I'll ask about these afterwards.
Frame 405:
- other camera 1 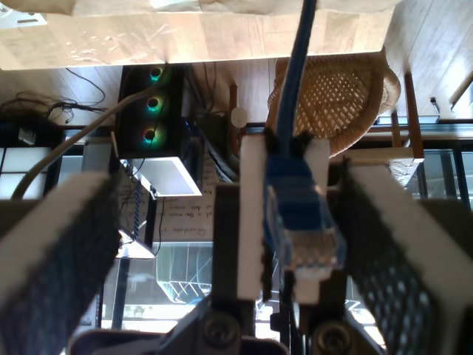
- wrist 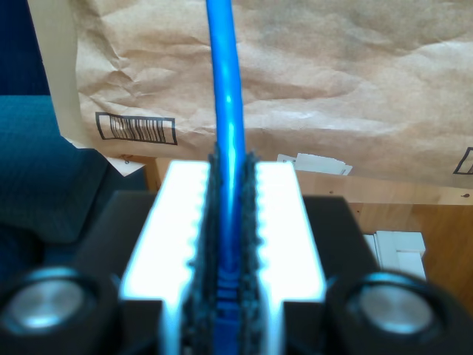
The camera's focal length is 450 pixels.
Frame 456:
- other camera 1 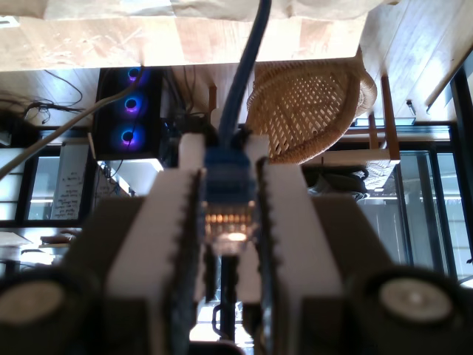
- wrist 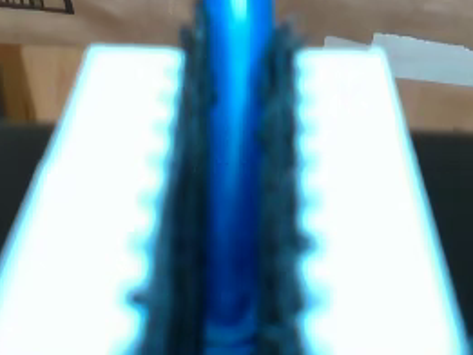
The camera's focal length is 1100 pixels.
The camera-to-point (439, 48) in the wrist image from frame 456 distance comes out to 445 mm.
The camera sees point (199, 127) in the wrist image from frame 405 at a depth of 432 mm.
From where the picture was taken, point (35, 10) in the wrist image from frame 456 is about 446 mm away.
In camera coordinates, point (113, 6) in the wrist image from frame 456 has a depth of 435 mm.
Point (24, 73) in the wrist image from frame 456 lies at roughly 587 mm from the camera.
